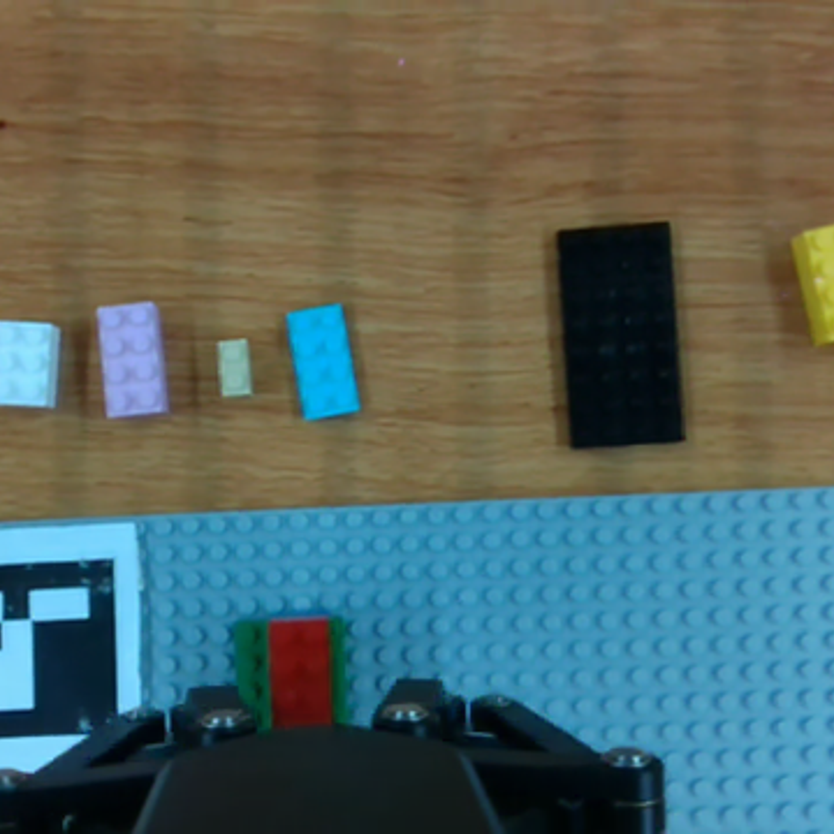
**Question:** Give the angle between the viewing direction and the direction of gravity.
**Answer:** 5°

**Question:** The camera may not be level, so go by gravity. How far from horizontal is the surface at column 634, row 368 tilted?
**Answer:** 3°

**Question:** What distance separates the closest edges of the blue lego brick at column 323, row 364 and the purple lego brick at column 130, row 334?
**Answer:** 0.04 metres

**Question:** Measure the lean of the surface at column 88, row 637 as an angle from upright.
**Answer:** 90°

